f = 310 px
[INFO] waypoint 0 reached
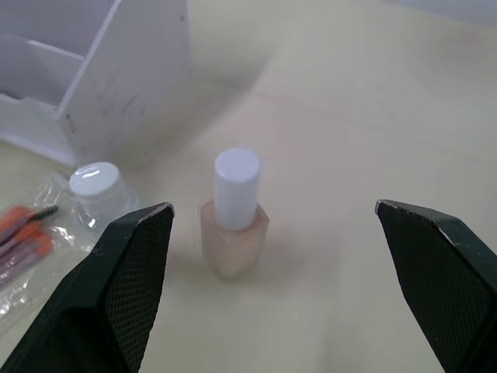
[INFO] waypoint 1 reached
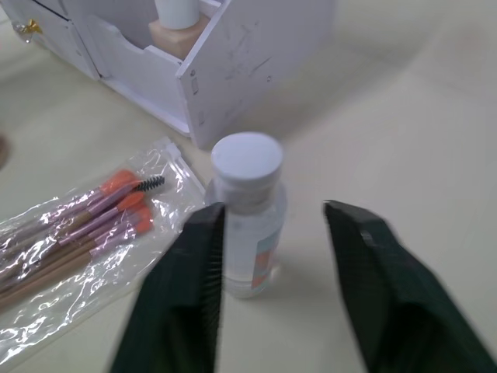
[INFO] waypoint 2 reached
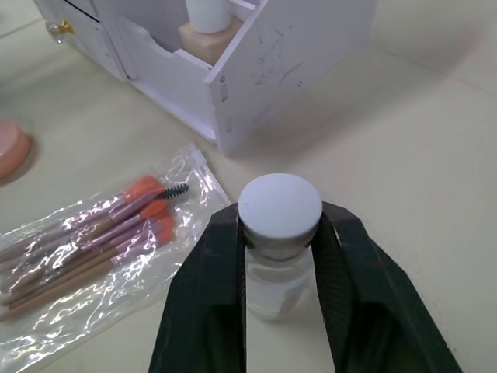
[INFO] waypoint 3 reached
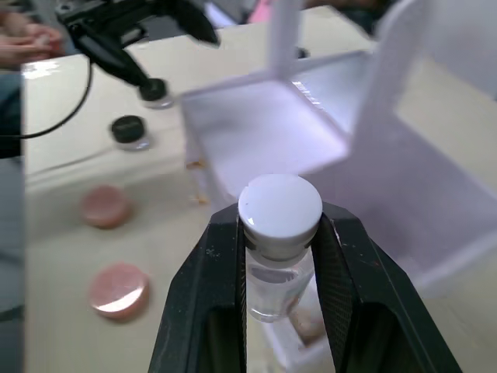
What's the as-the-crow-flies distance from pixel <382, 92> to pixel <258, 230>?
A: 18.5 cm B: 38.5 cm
A
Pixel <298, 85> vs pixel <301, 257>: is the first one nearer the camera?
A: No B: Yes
A
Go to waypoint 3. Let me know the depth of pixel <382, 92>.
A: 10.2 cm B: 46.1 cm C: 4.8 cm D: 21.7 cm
D
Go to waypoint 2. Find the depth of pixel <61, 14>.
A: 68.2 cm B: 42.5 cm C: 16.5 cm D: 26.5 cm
D
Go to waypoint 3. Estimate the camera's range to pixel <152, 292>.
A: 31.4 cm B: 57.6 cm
A
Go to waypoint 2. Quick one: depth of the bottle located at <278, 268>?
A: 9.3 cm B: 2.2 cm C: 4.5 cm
A
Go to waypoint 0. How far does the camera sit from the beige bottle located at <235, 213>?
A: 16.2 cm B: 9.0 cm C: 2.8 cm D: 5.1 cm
A
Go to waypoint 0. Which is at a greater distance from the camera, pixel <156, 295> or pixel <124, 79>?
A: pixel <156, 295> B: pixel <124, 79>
B
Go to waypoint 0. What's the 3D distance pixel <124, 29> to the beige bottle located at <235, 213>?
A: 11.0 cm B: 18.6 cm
B
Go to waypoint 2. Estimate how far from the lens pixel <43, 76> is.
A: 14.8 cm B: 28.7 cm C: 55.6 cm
B
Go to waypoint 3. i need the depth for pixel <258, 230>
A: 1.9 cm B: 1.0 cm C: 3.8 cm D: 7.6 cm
D
